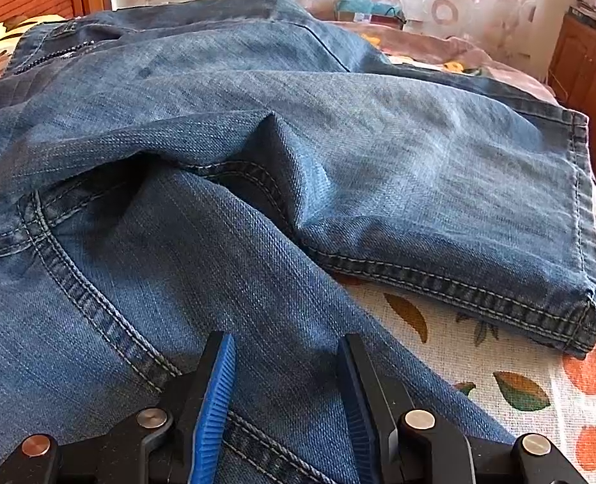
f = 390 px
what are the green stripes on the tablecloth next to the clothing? the tablecloth doesn't have green stripes there, it has a print of leaves and orange round shapes.
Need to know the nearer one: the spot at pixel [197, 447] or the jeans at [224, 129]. spot at pixel [197, 447]
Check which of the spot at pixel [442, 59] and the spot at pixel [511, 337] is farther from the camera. spot at pixel [442, 59]
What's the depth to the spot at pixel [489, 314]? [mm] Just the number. 166
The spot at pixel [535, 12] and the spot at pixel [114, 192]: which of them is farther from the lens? spot at pixel [535, 12]
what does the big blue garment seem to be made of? it looks like it's made of denim.
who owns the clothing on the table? can't tell from the photo
